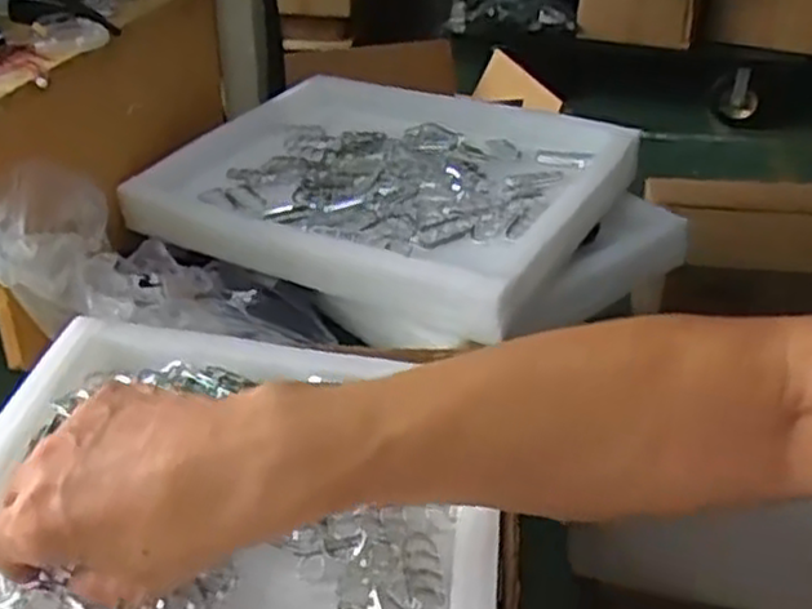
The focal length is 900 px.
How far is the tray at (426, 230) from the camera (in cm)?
77.6
